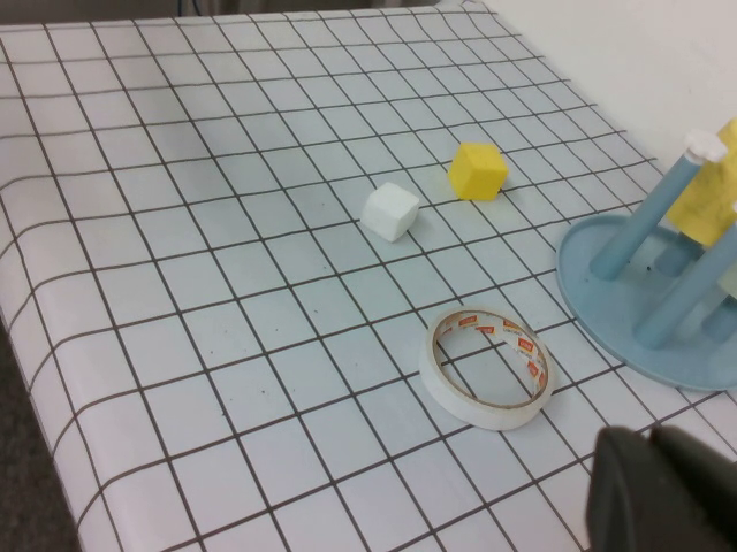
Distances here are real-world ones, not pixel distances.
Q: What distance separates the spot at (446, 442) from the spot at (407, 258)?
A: 15.5 cm
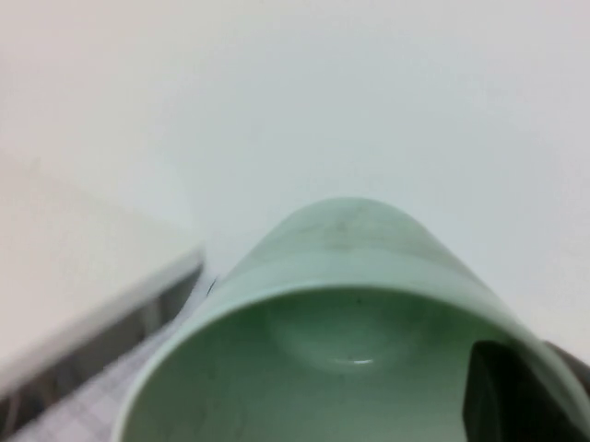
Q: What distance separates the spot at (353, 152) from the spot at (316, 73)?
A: 8.1 cm
